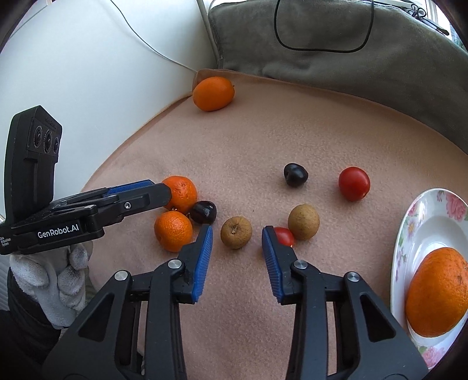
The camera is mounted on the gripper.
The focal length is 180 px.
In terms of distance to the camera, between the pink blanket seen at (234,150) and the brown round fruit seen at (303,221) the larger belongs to the pink blanket.
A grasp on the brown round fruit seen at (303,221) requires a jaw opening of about 2.5 cm.
